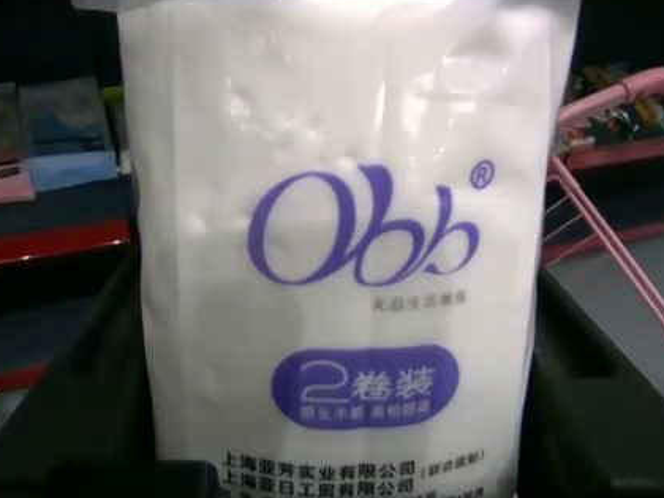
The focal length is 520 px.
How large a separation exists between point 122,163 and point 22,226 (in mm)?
164

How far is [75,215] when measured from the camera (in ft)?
2.38

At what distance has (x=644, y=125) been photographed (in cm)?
127.7

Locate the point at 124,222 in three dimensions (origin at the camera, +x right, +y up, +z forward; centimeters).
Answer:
(-31.0, 4.0, 74.9)

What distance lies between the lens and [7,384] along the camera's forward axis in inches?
38.99

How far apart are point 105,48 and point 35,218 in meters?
0.31

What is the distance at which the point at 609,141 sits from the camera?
1.23 metres

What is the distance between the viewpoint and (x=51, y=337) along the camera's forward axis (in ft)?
3.35

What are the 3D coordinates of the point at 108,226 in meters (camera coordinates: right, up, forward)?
(-0.331, 0.033, 0.743)

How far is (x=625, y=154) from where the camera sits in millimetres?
1231

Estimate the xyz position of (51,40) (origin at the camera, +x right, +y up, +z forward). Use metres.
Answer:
(-0.440, 0.327, 0.772)

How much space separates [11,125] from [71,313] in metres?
0.47

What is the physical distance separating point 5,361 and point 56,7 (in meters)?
0.68

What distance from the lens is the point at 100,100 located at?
78.5cm

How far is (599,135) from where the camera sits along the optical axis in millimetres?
1220

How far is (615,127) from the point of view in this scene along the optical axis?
1.25 m
